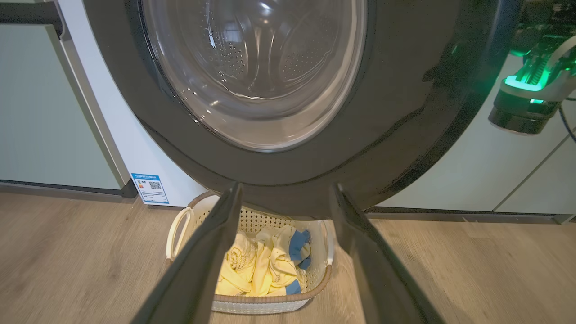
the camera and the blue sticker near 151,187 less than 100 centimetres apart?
Yep.
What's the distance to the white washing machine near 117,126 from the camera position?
43.7 centimetres.
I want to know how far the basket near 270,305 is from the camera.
36.2 centimetres.
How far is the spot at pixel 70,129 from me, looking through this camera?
44.2 centimetres.
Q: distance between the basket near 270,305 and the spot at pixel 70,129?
53.0 centimetres.
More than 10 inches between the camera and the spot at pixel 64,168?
Yep.
